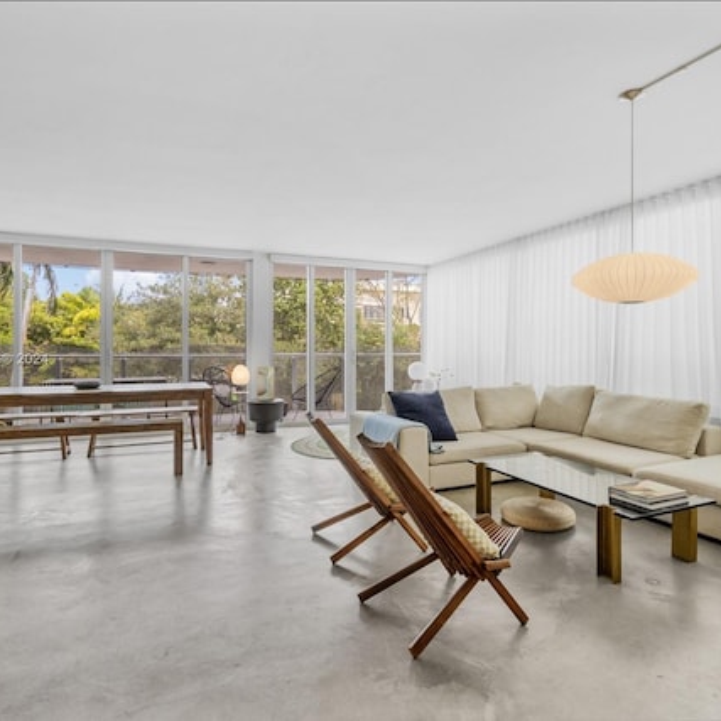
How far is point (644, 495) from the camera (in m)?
2.648
